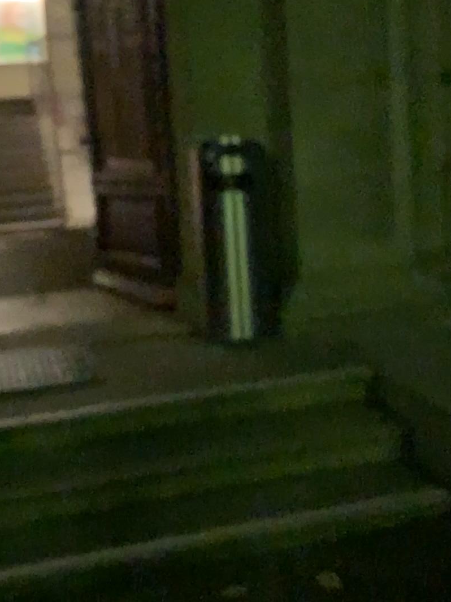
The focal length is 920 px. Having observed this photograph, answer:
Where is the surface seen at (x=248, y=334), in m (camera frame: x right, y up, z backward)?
(0.12, -0.17, -4.63)

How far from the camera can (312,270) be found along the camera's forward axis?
15.9 feet

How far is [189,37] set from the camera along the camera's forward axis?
477 cm

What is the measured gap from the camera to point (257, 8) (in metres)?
4.84

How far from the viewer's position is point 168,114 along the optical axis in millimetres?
4876

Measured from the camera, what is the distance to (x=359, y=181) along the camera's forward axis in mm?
4856

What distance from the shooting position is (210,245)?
4604 millimetres

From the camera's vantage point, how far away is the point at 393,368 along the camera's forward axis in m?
4.04

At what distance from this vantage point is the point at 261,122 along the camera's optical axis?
494 centimetres

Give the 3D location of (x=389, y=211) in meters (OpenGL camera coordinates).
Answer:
(0.88, 0.48, -4.92)

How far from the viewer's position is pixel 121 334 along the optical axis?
4.74 metres
